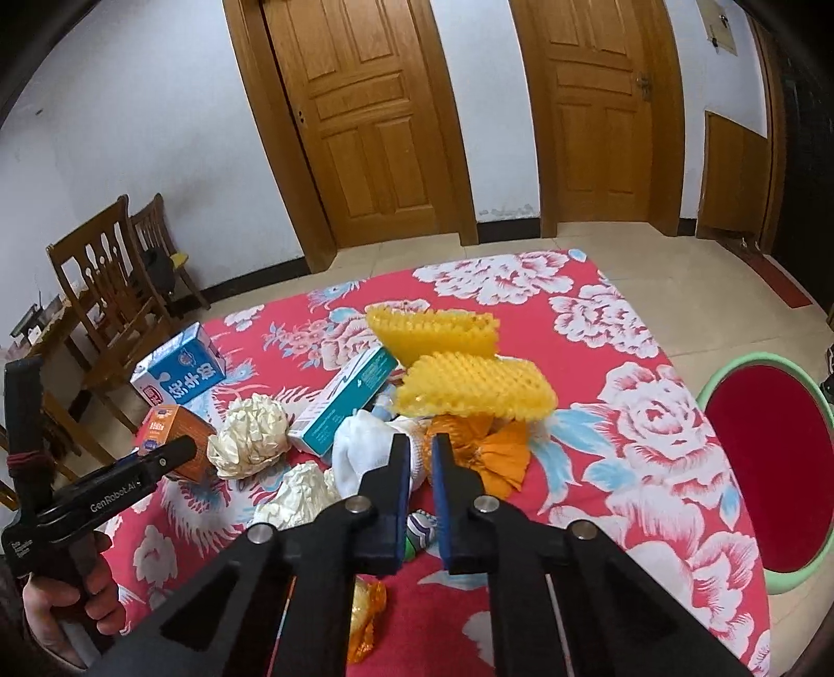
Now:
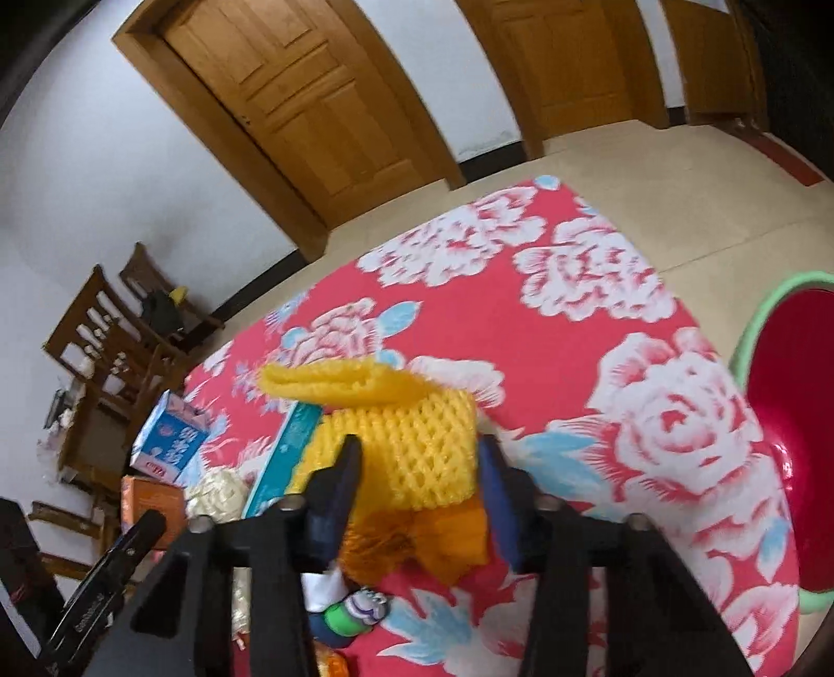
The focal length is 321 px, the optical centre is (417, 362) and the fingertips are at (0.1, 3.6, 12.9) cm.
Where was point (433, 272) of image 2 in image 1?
[484, 295]
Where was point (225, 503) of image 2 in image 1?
[272, 425]
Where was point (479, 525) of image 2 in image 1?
[524, 457]
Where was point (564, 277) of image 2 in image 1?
[585, 320]
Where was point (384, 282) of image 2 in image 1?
[439, 292]
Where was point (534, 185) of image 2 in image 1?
[567, 254]
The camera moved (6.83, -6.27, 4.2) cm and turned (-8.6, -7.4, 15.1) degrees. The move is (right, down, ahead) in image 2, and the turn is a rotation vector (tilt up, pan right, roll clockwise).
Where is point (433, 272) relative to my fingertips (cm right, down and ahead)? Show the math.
Same point in image 1: (484, 295)
Lens distortion: small
With the camera's turn undone = (484, 295) rotated by (8.6, 7.4, -15.1) degrees = (504, 217)
Disparity in x = 504 - 433 = 71 px
Pixels from centre = 504 - 417 = 87 px
Depth = (focal length · move right - pixels from centre · move ahead) / disparity = (321 · 6.83 - 87 · 4.2) / 71 = (2192.43 - 365.4) / 71 = 1827.03 / 71 = 25.7 cm
Right of the camera ≈ 1.3 cm
Down from the camera ≈ -7.4 cm
From the fingertips = (right, down, depth) - fingertips = (1.3, -7.4, 25.7) - (0.1, 3.6, 12.9) = (1.2, -11.0, 12.8) cm
Between the fingers? no
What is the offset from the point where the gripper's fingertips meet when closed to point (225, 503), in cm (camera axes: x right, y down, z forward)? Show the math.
Same point in image 1: (272, 425)
Lens distortion: too large to triangulate
Depth ≈ 17.3 cm
Right of the camera ≈ -13.0 cm
Down from the camera ≈ 9.5 cm
From the fingertips = (right, down, depth) - fingertips = (-13.0, 9.5, 17.3) - (0.1, 3.6, 12.9) = (-13.1, 5.9, 4.4) cm
Between the fingers? no
